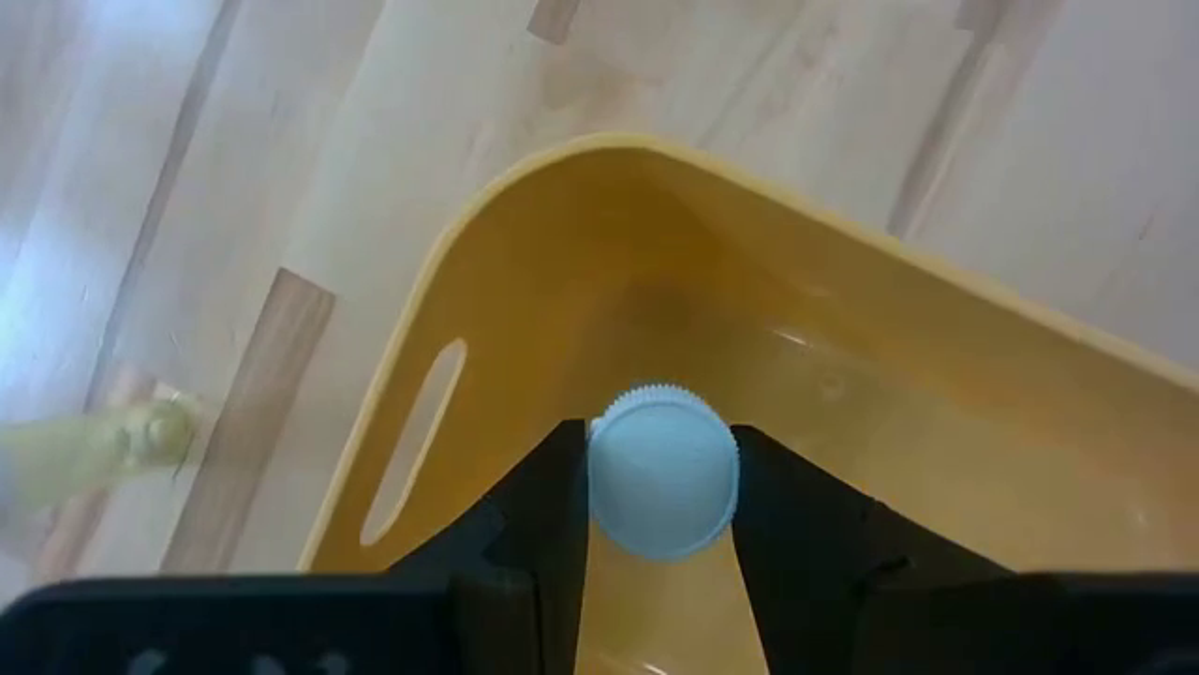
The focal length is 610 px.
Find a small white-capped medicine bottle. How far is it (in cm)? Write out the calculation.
Pixel: (660, 475)
Edges: (663, 385), (663, 559)
Apparent size = 559 - 385 = 174 px
Actual size ~ 2.7 cm
Distance from the camera = focal length * actual size / apparent size = 610 * 2.7 / 174 = 9.5 cm
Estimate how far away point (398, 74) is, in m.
0.18
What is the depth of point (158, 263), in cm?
19.2
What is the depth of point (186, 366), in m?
0.19
